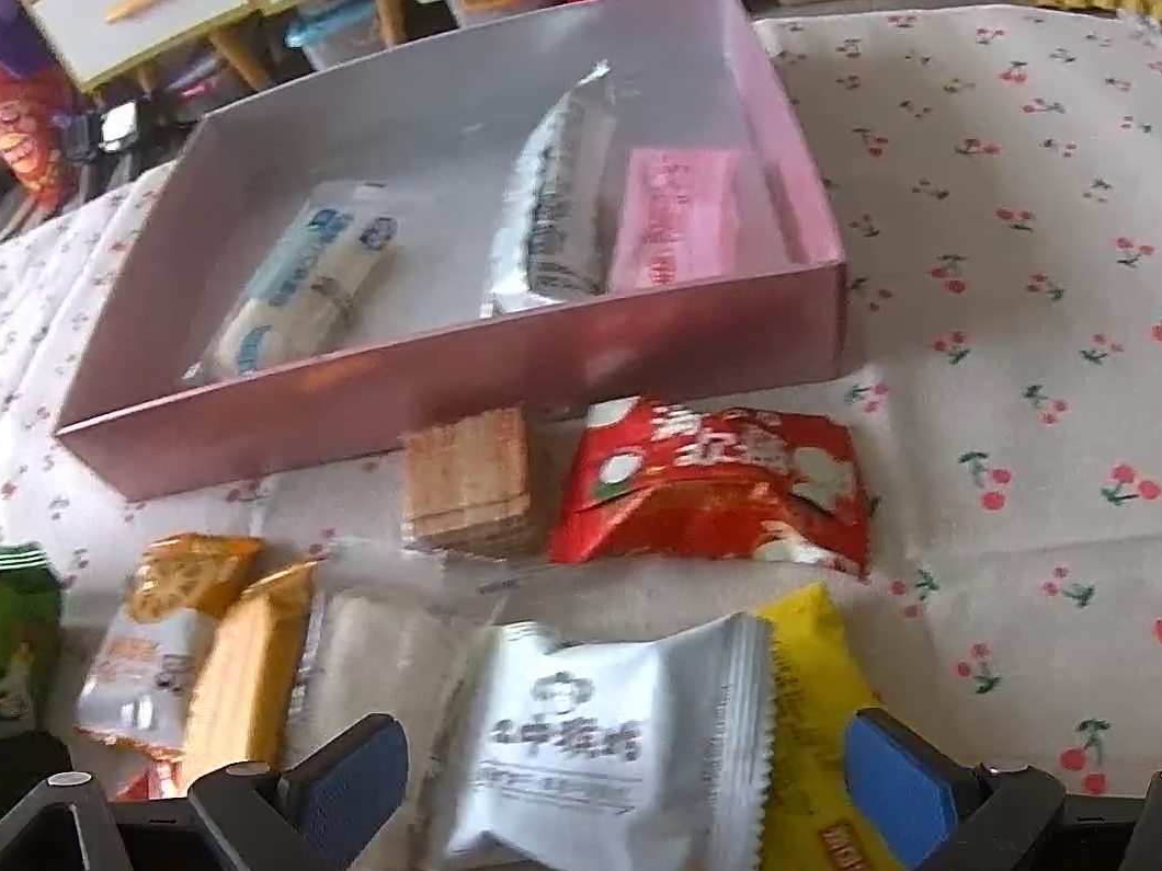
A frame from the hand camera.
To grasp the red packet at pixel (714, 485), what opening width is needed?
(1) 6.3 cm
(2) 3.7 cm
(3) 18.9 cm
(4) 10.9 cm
2
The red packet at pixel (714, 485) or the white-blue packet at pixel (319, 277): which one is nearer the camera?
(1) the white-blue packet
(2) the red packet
2
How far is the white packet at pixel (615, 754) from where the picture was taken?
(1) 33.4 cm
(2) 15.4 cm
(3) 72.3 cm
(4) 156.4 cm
2
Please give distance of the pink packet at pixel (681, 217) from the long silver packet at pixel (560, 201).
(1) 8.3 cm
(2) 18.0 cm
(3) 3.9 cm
3
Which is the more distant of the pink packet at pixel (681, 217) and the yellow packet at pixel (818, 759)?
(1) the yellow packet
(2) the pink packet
2
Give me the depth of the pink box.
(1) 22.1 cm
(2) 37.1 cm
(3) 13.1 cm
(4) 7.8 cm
1
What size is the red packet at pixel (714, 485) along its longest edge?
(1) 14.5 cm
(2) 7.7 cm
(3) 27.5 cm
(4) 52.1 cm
2
